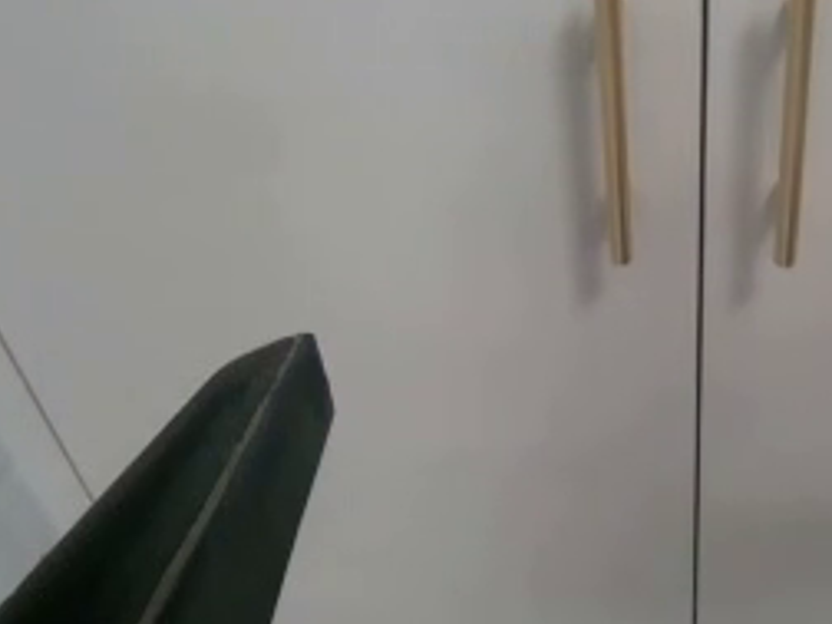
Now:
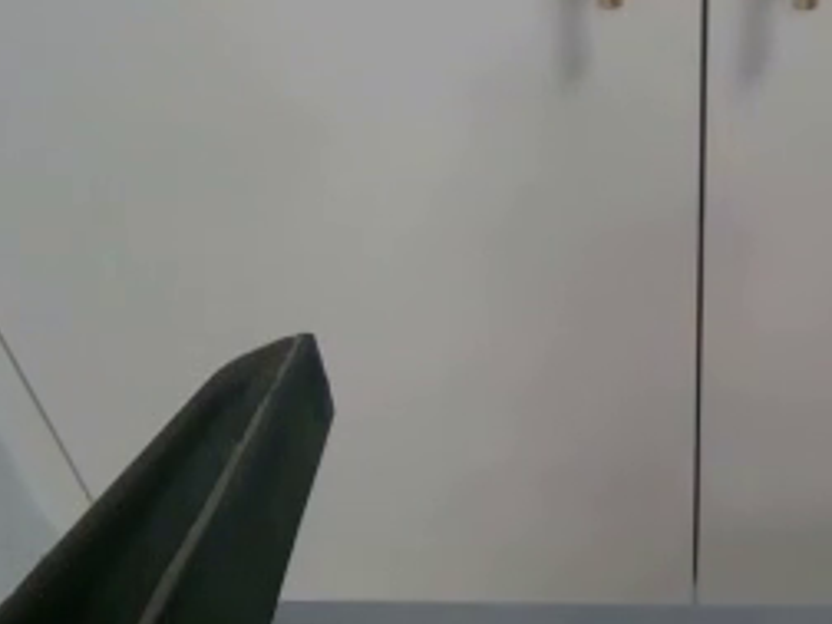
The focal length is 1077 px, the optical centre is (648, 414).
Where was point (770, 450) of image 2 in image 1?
[760, 577]
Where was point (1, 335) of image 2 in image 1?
[84, 484]
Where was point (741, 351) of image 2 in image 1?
[734, 501]
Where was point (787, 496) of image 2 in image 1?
[775, 613]
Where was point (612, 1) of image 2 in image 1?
[623, 254]
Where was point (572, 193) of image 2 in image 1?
[587, 381]
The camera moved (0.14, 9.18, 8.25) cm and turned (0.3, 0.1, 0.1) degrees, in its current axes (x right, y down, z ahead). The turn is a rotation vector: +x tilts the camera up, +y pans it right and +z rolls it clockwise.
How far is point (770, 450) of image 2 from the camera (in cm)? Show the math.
In image 1: (760, 577)
Lens distortion: small
Corrected for the turn = (760, 577) rotated by (-0.3, -0.1, -0.1) degrees = (758, 583)
Disparity in y = 583 - 450 = 133 px
Pixels from centre = 583 - 414 = 169 px
Depth = (focal length * move down - pixels from centre * move ahead) / disparity = (1077 * 9.18 - 169 * 8.25) / 133 = (9886.86 - 1394.25) / 133 = 8492.61 / 133 = 63.9 cm
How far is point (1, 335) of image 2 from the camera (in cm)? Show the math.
In image 1: (84, 484)
Lens distortion: small
Corrected for the turn = (84, 484) rotated by (-0.3, -0.1, -0.1) degrees = (82, 491)
Disparity in y = 491 - 335 = 156 px
Pixels from centre = 491 - 414 = 77 px
Depth = (focal length * move down - pixels from centre * move ahead) / disparity = (1077 * 9.18 - 77 * 8.25) / 156 = (9886.86 - 635.25) / 156 = 9251.61 / 156 = 59.3 cm
